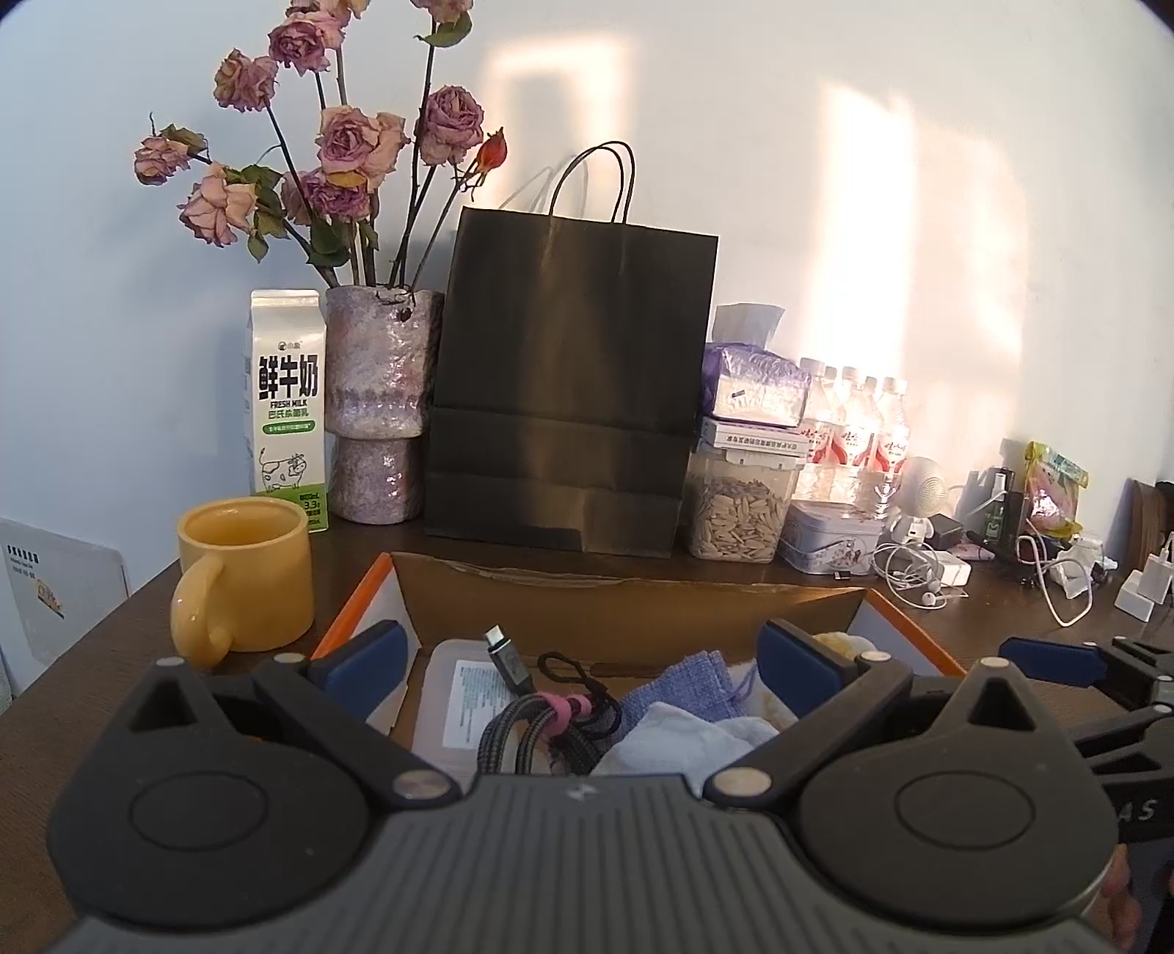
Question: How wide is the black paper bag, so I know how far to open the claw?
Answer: My estimate is 25.5 centimetres.

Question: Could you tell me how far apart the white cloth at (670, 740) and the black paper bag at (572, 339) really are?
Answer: They're about 39.6 centimetres apart.

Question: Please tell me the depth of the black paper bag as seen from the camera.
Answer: I'd say 51.4 centimetres.

